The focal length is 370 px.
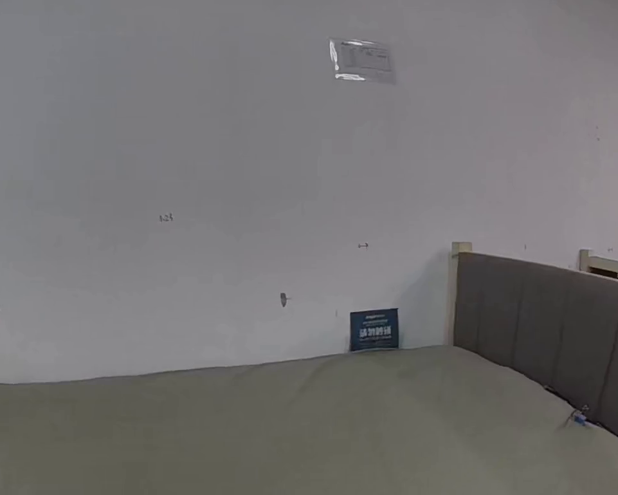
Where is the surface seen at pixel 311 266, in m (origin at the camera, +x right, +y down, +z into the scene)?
(0.008, 0.059, 1.150)

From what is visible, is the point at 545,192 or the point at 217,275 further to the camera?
the point at 545,192

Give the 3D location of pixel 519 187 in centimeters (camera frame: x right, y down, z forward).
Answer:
(85.3, -28.5, 136.3)

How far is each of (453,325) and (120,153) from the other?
1189 millimetres

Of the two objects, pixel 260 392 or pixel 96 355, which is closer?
pixel 260 392

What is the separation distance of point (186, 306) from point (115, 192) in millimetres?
410

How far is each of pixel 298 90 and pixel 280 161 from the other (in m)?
0.248

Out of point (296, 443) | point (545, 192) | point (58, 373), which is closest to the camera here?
point (296, 443)

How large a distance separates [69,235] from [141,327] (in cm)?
36.9

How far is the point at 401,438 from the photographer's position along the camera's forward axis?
60.0 centimetres

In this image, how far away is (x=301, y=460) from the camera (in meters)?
0.545

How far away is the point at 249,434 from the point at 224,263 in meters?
0.568

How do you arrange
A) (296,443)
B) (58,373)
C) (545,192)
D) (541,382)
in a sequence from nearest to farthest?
(296,443) < (541,382) < (58,373) < (545,192)

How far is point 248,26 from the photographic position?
3.530ft

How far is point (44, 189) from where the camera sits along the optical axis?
925 mm

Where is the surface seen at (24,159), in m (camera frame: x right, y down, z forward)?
(-0.851, -0.339, 0.902)

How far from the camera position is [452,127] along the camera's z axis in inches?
49.99

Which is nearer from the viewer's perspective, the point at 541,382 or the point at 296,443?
the point at 296,443

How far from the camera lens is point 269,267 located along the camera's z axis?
3.662 ft

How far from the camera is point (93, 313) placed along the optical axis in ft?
3.193

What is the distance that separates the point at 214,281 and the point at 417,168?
77.3cm

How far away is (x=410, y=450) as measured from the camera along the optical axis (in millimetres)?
562

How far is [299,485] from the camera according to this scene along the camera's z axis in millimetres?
475
